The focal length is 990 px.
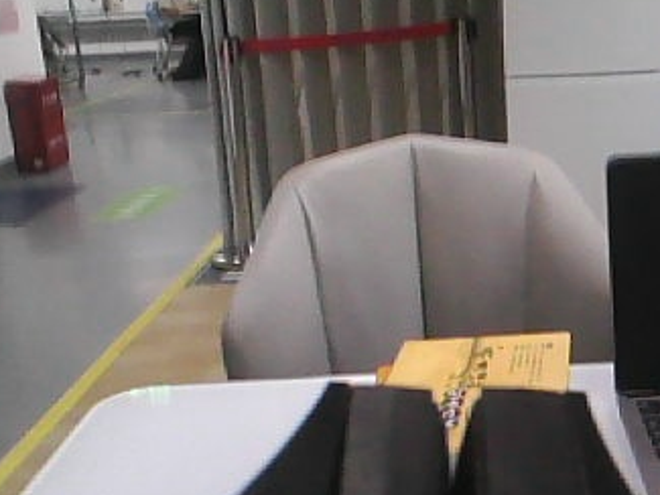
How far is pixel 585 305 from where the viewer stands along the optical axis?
43.59 inches

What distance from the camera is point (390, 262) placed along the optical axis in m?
1.217

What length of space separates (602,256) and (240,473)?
0.518 metres

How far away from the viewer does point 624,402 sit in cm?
82.5

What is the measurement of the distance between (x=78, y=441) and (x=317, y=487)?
83.1 cm

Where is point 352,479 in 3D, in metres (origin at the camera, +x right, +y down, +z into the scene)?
(0.002, 0.022, 0.096)

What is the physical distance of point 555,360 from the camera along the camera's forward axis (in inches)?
30.50

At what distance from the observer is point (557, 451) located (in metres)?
0.098

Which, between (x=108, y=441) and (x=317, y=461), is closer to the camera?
(x=317, y=461)

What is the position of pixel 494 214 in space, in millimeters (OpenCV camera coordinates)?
(199, -41, 1193)

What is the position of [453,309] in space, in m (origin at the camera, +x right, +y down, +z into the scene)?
(0.152, 0.077, 1.218)

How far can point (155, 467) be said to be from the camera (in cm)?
82.4

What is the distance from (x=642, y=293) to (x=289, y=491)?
77.9 centimetres

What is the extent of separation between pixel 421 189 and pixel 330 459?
3.729 feet

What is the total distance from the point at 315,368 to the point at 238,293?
129 millimetres

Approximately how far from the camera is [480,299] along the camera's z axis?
1205 millimetres

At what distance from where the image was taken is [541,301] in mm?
1163

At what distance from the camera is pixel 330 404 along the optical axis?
0.365 feet

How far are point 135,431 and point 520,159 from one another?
0.580 m
